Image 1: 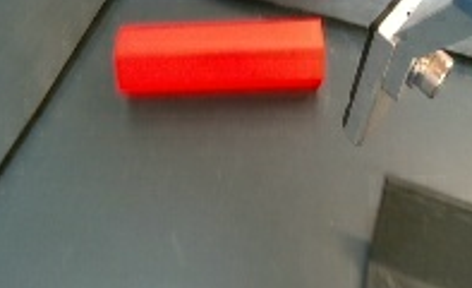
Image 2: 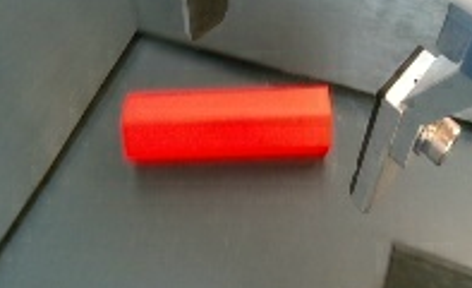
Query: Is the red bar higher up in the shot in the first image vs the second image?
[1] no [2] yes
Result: [2] yes
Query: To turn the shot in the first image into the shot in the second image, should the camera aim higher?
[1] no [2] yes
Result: [2] yes
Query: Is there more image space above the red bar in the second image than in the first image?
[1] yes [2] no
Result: [1] yes
